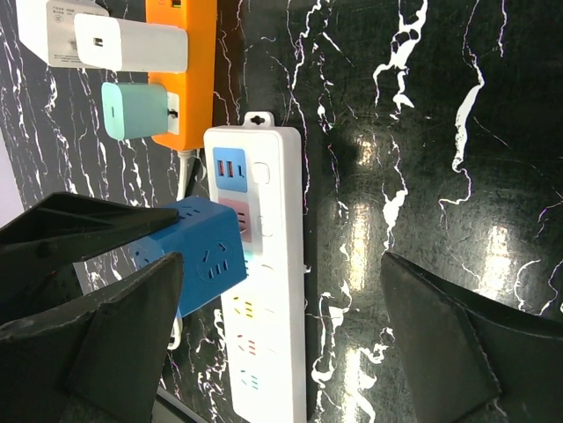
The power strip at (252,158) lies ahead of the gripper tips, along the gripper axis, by 114 millimetres.
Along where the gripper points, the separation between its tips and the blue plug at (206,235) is 55 millimetres.
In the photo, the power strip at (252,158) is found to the left of the gripper.
